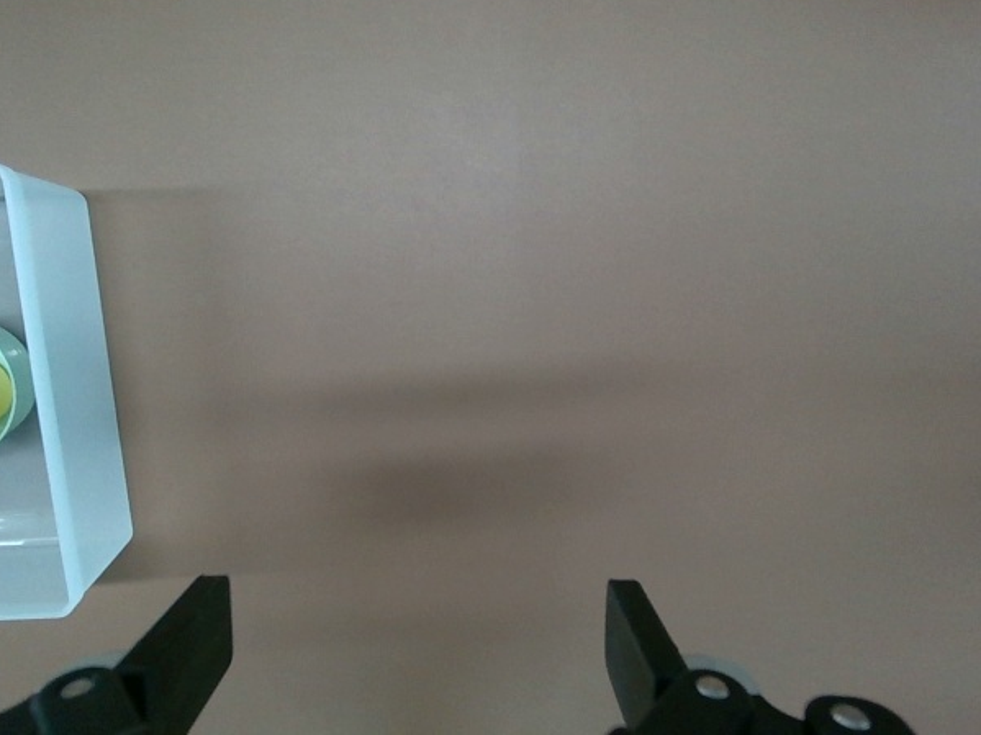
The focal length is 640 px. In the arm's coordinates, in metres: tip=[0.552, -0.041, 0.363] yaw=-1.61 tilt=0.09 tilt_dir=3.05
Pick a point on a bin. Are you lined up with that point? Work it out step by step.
Bin: at (79, 410)
Where the gripper would land: (451, 343)
Gap right in the picture ~ -0.285 m
Gap up in the picture ~ -0.036 m
Picture right, in the arm's axes = (cos(yaw), sin(yaw)) = (cos(-1.61), sin(-1.61)) = (-0.039, -0.999)
Picture up, in the arm's axes = (-sin(yaw), cos(yaw)) = (0.999, -0.039)
Move = gap right * picture right + gap up * picture up = -0.285 * (-0.039, -0.999) + (-0.036) * (0.999, -0.039) = (-0.025, 0.286) m
New position = tip + move = (0.552, -0.041) + (-0.025, 0.286) = (0.527, 0.245) m
Distance to move = sqrt((-0.025)**2 + 0.286**2) = 0.287 m
Lined up (within 0.02 m)? 0.287 >= 0.02, so no
